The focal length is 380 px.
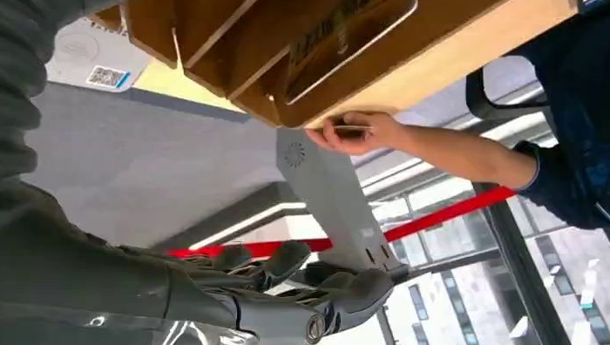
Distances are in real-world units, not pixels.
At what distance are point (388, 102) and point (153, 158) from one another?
6.503 feet

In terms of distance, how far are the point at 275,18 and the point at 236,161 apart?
2511 millimetres

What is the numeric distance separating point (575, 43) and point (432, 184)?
12.072 feet

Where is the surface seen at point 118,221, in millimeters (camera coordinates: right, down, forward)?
(-1582, 417, 3112)

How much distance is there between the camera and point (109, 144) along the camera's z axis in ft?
6.353

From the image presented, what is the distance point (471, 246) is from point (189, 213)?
2551 millimetres

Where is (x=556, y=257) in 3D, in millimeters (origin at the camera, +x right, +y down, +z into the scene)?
(1996, 677, 3051)

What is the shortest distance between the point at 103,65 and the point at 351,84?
0.631 feet

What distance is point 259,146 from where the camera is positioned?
2.513 m

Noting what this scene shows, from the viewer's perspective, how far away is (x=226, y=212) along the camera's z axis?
11.777ft

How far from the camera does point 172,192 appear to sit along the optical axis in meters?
2.847

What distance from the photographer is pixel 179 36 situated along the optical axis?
0.537ft

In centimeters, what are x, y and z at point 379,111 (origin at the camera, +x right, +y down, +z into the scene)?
(10.9, -9.0, 56.0)

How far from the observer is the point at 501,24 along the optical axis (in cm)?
42.1

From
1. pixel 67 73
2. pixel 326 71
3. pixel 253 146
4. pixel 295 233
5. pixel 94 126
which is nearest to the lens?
pixel 326 71

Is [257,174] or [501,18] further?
[257,174]

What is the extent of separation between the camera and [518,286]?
276.7 centimetres

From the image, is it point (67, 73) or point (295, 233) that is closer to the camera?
point (67, 73)

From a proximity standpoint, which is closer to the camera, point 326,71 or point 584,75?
point 326,71

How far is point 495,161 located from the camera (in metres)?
0.628

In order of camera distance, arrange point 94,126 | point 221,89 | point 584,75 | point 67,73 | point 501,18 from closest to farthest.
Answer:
point 221,89 < point 67,73 < point 501,18 < point 584,75 < point 94,126

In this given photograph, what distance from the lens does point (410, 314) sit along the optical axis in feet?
11.789

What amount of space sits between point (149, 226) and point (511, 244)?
3046mm
